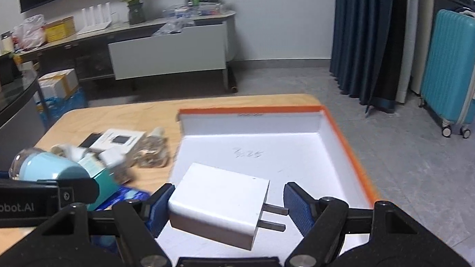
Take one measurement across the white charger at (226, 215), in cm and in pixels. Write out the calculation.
Actual size ~ 3.7 cm
Edge pixels: (220, 243), (236, 172)
Size in the image = sqrt((236 - 220)**2 + (243 - 172)**2) = 73 px
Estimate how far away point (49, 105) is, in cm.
108.8
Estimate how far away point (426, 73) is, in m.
1.109
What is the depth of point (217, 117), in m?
0.387
